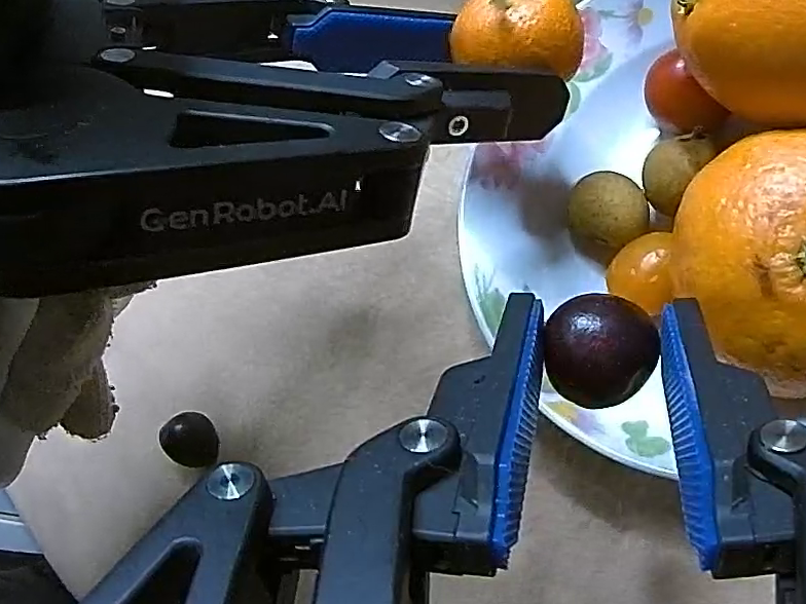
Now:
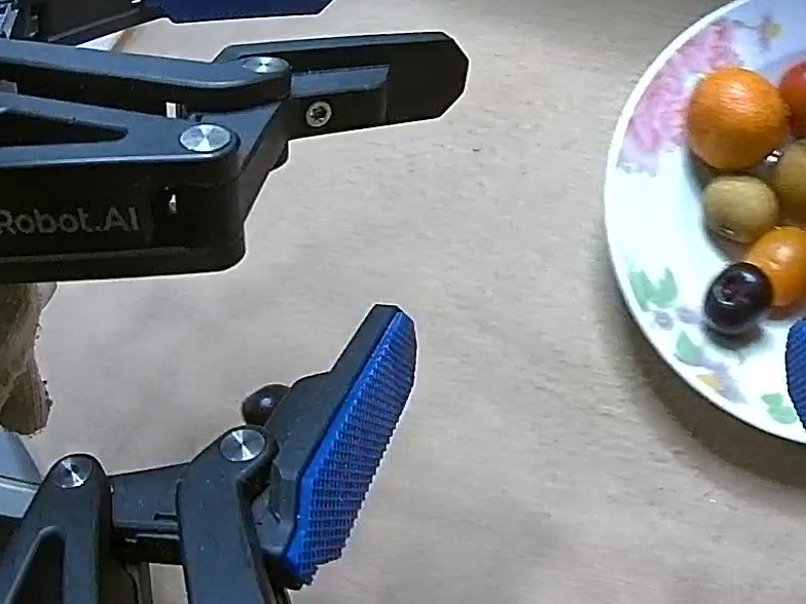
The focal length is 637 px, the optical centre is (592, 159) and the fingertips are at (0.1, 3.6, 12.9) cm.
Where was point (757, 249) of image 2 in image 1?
[621, 258]
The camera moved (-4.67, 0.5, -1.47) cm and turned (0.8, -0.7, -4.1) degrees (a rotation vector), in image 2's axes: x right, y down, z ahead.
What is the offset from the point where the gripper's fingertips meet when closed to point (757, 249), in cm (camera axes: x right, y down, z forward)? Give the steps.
In image 1: (621, 258)
Lens distortion: small
Corrected for the turn = (621, 258) rotated by (-0.8, 0.7, 4.1) degrees = (621, 269)
Shift in x = 621 - 757 = -136 px
Pixels from centre = 621 - 592 = 29 px
Depth = (focal length × move right - pixels from centre × move ahead) / shift = (637 × (-4.67) - 29 × (-1.47)) / (-136) = (-2974.79 - (-42.63)) / (-136) = -2932.16 / (-136) = 21.6 cm
Right of the camera = (x - centre x) × depth / focal length = (757 - 592) × 21.6 / 637 = 5.6 cm
Down from the camera = (y - centre y) × depth / focal length = (249 - 159) × 21.6 / 637 = 3.1 cm
Offset = (right, down, depth) - fingertips = (5.6, 3.1, 21.6) - (0.1, 3.6, 12.9) = (5.5, -0.5, 8.7) cm
Between the fingers? no
